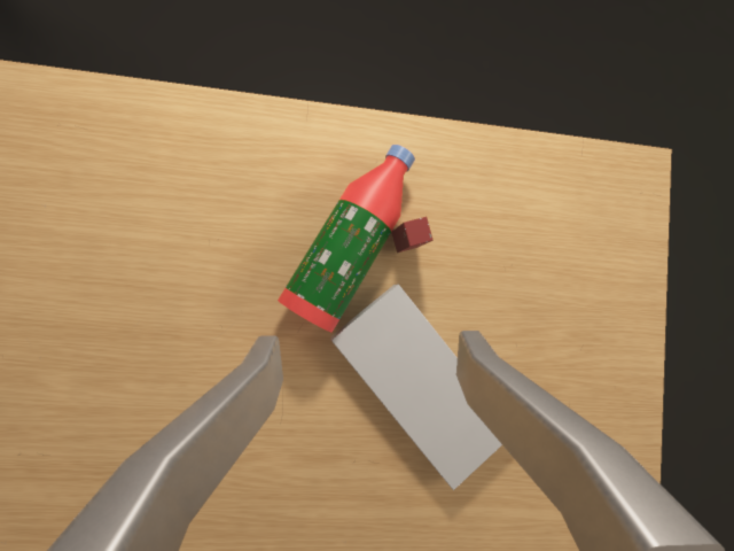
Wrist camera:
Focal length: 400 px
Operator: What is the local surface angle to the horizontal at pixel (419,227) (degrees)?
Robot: 0
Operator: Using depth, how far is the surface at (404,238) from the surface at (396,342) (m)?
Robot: 0.11
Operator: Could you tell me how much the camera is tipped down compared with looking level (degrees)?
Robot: 82
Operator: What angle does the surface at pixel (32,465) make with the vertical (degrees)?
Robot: 90
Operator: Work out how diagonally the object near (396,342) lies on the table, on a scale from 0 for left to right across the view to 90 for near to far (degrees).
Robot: 51
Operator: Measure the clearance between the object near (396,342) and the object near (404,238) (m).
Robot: 0.04
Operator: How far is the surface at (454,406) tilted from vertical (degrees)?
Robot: 90
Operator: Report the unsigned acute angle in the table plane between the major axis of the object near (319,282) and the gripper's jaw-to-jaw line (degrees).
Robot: 58
